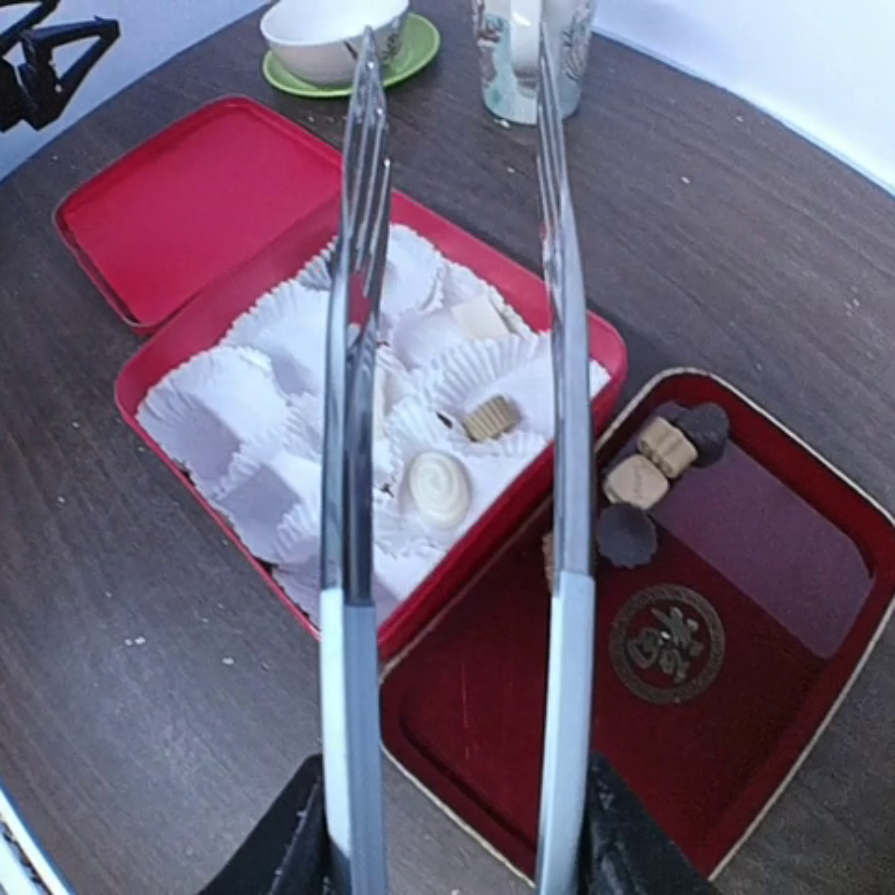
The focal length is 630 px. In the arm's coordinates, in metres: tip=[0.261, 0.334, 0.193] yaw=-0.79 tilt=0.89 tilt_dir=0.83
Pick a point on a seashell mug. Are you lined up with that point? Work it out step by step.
Seashell mug: pixel (504, 23)
Spot straight below the gripper: (479, 758)
Gap right in the picture ≈ 0.035 m
Gap up in the picture ≈ 0.406 m
Picture right, in the arm's axes = (cos(yaw), sin(yaw)) = (cos(-0.79), sin(-0.79)) = (0.704, -0.710)
Picture up, in the arm's axes = (-sin(yaw), cos(yaw)) = (0.710, 0.704)
Move = gap right · picture right + gap up · picture up = 0.035 · (0.704, -0.710) + 0.406 · (0.710, 0.704) = (0.313, 0.261) m
Target = tip + move = (0.261, 0.334) + (0.313, 0.261) = (0.574, 0.595) m
Length of the move = √(0.313² + 0.261²) = 0.408 m
Lined up (within 0.02 m)? 0.408 ≥ 0.02, so no
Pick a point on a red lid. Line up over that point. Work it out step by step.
Red lid: pixel (209, 191)
Spot straight below the gripper: (479, 758)
Gap right in the picture ≈ -0.181 m
Gap up in the picture ≈ 0.359 m
Picture right, in the arm's axes = (cos(yaw), sin(yaw)) = (cos(-0.79), sin(-0.79)) = (0.704, -0.710)
Picture up, in the arm's axes = (-sin(yaw), cos(yaw)) = (0.710, 0.704)
Move = gap right · picture right + gap up · picture up = -0.181 · (0.704, -0.710) + 0.359 · (0.710, 0.704) = (0.127, 0.381) m
Target = tip + move = (0.261, 0.334) + (0.127, 0.381) = (0.388, 0.715) m
Length of the move = √(0.127² + 0.381²) = 0.402 m
Already lined up (within 0.02 m)? 0.402 ≥ 0.02, so no
